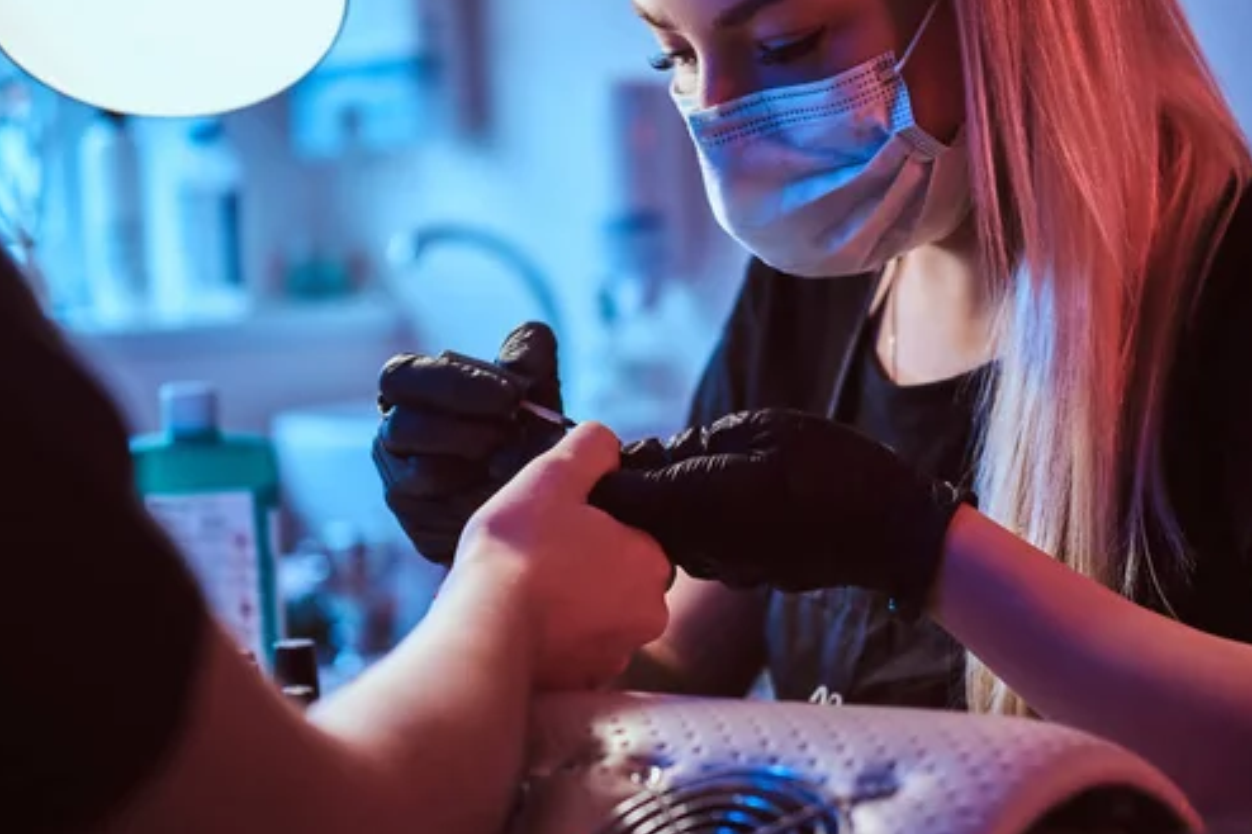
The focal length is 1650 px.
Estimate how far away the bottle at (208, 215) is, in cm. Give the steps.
Edge pixels: (208, 118), (216, 311)
Physical size ~ 36.7 cm
Apparent size = sqrt((216 - 208)**2 + (311 - 118)**2) = 193 px
Depth = focal length * physical size / apparent size = 1650 * 36.7 / 193 = 313.8 cm
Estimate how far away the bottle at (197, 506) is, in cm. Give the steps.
Edge pixels: (131, 442), (271, 653)
Physical size ~ 20.6 cm
Apparent size = sqrt((271 - 131)**2 + (653 - 442)**2) = 253 px
Depth = focal length * physical size / apparent size = 1650 * 20.6 / 253 = 134.3 cm
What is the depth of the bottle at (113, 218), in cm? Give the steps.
Edge pixels: (105, 112), (117, 324)
Physical size ~ 38.6 cm
Apparent size = sqrt((117 - 105)**2 + (324 - 112)**2) = 212 px
Depth = focal length * physical size / apparent size = 1650 * 38.6 / 212 = 300.4 cm
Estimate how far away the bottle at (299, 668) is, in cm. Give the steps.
Edge pixels: (299, 638), (304, 705)
Physical size ~ 4.2 cm
Apparent size = sqrt((304 - 299)**2 + (705 - 638)**2) = 67 px
Depth = focal length * physical size / apparent size = 1650 * 4.2 / 67 = 103.4 cm
